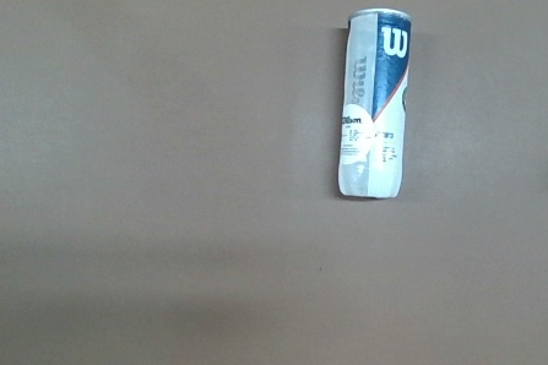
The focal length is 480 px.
Side to side, the width of the can is about 72 mm.
Tip to tip, the can measures about 209 mm.
The can has a depth from the camera of 528 mm.
